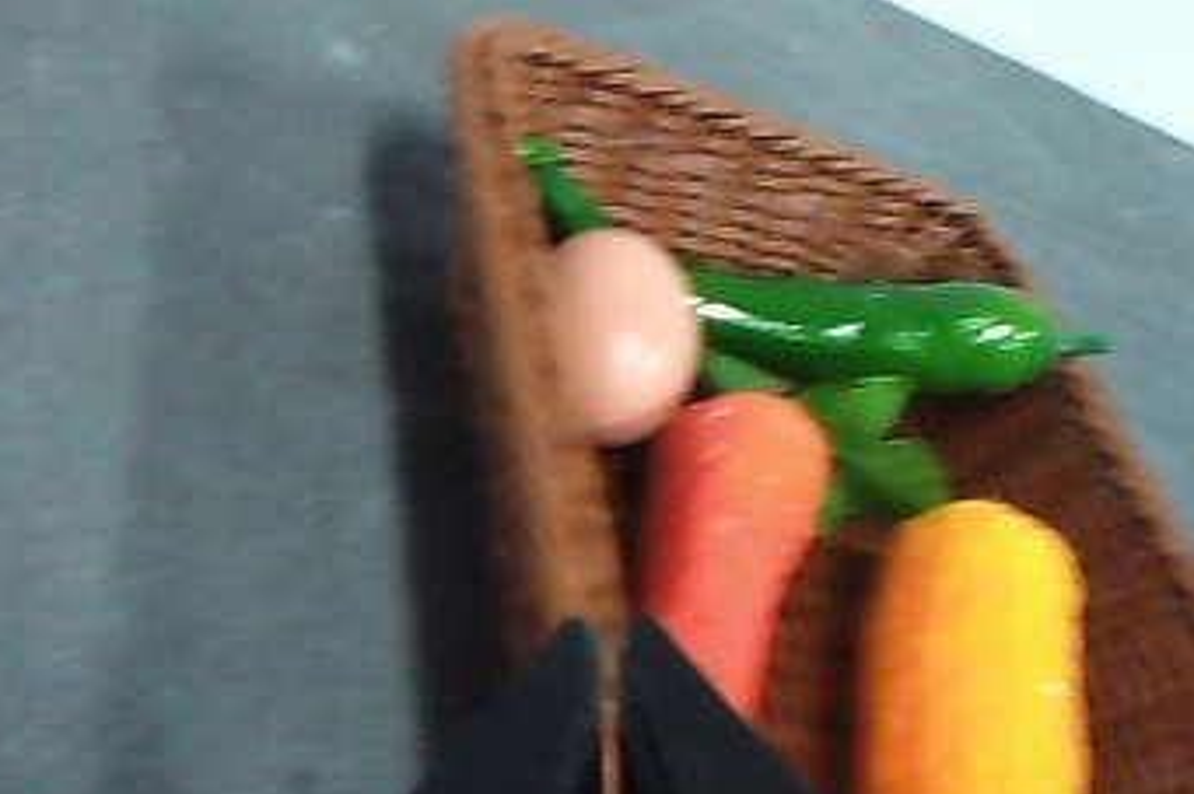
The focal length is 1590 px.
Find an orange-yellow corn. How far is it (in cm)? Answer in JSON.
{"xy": [971, 659], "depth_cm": 33.8}
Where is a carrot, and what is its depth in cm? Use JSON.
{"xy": [744, 459], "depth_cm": 35.7}
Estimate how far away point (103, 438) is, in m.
0.334
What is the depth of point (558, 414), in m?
0.308
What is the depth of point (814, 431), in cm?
37.4
